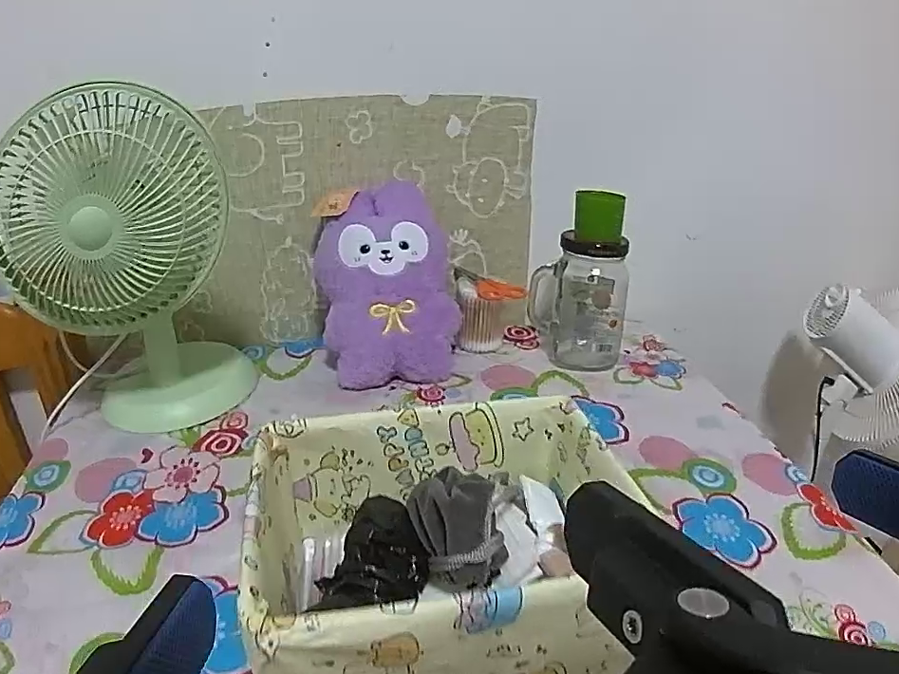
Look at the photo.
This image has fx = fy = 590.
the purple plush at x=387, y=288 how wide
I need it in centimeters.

12.7 centimeters

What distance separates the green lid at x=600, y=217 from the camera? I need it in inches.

21.2 inches

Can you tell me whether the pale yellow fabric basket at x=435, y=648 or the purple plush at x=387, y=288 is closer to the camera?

The pale yellow fabric basket

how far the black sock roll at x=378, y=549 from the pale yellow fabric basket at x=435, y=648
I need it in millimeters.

79 millimeters

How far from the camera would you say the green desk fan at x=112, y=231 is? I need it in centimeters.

37.1 centimeters

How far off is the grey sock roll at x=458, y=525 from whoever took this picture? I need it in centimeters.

27.4 centimeters

